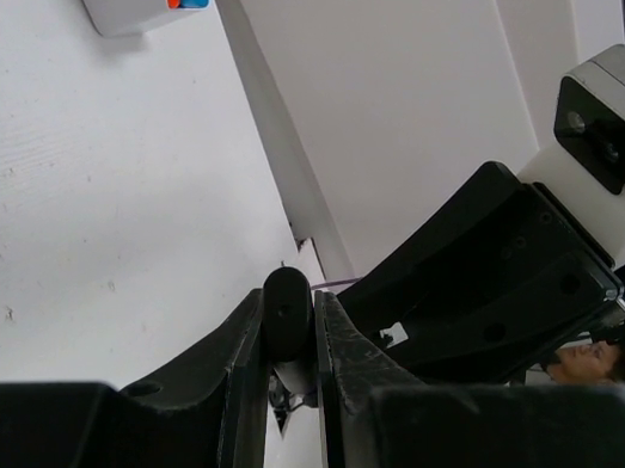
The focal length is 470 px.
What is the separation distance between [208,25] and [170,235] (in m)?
0.377

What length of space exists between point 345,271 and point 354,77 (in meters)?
0.368

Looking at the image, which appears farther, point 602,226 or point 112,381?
point 112,381

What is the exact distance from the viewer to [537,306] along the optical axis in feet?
0.580

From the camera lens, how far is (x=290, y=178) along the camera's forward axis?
0.879 metres

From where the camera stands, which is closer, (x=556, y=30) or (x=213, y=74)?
(x=213, y=74)

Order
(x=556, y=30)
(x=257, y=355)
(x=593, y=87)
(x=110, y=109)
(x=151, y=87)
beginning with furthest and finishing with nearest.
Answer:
(x=556, y=30), (x=151, y=87), (x=110, y=109), (x=593, y=87), (x=257, y=355)

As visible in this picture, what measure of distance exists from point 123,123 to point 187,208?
109mm

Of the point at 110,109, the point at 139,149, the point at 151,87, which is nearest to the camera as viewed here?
the point at 110,109

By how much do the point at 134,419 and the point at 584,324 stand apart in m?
0.183

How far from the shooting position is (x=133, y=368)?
351mm

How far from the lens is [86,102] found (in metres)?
0.375

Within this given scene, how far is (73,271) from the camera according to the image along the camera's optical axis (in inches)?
12.54

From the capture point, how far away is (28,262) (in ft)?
0.937

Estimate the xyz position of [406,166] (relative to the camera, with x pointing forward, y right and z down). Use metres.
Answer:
(0.879, 0.176, -0.126)

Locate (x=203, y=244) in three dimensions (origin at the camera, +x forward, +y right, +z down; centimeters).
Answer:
(50.6, -11.8, 1.1)

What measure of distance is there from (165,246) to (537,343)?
0.338 metres

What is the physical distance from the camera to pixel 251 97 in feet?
2.736

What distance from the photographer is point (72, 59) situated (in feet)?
1.221

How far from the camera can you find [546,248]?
191mm

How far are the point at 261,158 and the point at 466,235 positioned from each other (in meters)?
0.587

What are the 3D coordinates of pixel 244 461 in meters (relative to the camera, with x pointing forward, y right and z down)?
(0.082, -0.012, 0.041)

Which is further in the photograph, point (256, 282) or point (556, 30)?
point (556, 30)
